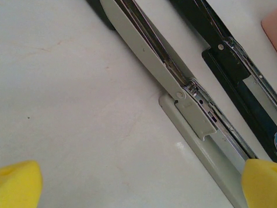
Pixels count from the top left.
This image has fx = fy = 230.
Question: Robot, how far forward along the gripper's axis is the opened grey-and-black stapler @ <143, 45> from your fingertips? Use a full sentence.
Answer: Measured along the approach axis, the fingertips are short of the opened grey-and-black stapler @ <143, 45> by 4.5 in.

